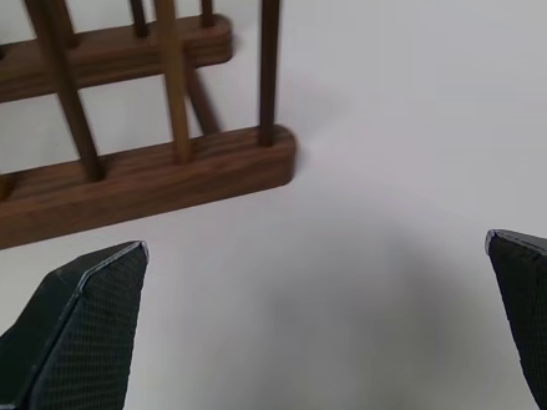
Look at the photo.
Which is the more faraway one, the spot at pixel (x=324, y=171) or the spot at pixel (x=80, y=261)?
The spot at pixel (x=324, y=171).
Give me the direct distance from the spot at pixel (x=31, y=177) to the spot at pixel (x=384, y=249). Use centimeters. A rough figure will do.
About 14 cm.
I'd like to know the distance between the spot at pixel (x=137, y=290) and the spot at pixel (x=324, y=171). Use centimeters. A rough figure will do.
About 13 cm.
Depth reading at the spot at pixel (x=11, y=59)? Use centimeters. A rough figure will do.
About 25 cm.
Which object, the spot at pixel (x=384, y=249) or the spot at pixel (x=137, y=290), has more distance to the camera?
The spot at pixel (x=384, y=249).
